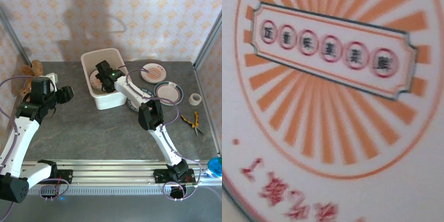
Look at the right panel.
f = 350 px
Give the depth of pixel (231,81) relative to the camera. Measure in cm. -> 18.3 cm
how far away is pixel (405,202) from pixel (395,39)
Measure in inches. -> 2.5 in
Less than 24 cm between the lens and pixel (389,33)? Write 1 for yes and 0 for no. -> 1
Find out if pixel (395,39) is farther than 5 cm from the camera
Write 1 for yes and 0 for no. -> 1
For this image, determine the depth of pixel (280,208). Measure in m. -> 0.175 m
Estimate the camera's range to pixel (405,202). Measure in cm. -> 13.5 cm
